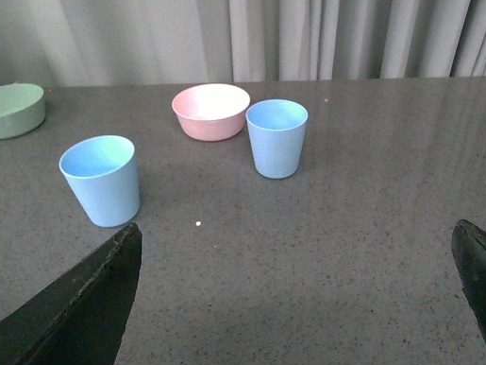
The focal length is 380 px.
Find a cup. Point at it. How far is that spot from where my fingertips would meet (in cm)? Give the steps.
Where the fingertips would meet: at (294, 231), depth ≈ 10.0 cm
Cup: at (106, 185), depth ≈ 38.4 cm
Forward = object depth - fingertip depth = 38.4 - 10.0 = 28.4 cm
Right of the fingertips ≈ -17.0 cm
Down from the fingertips ≈ 1.7 cm
Total distance = √(forward² + right² + down²) = √(28.4² + (-17.0)² + 1.7²) = 33.1 cm
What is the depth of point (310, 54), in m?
0.723
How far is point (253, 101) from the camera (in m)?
0.676
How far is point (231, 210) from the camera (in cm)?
44.2
